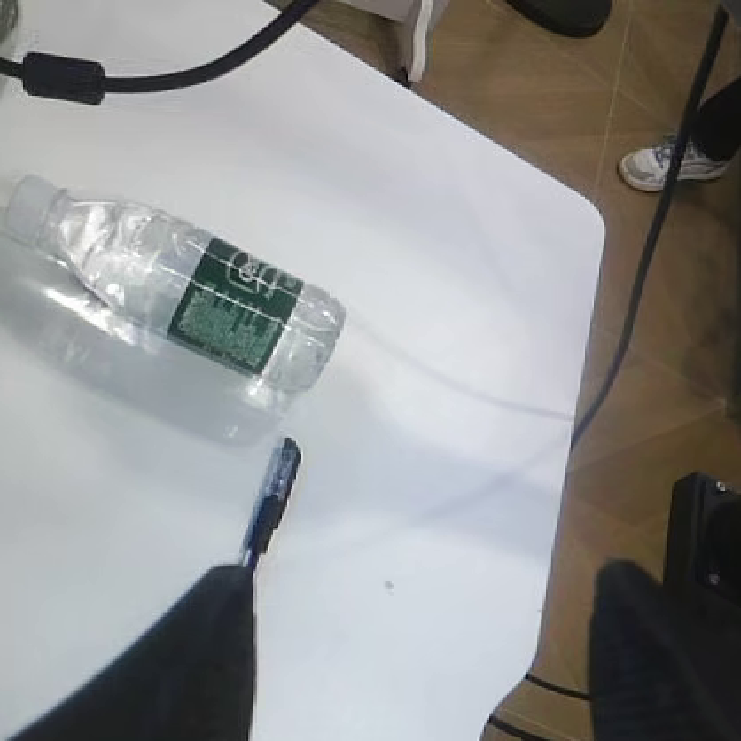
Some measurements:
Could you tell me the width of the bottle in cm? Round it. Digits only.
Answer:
6
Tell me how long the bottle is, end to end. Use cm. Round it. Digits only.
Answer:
18
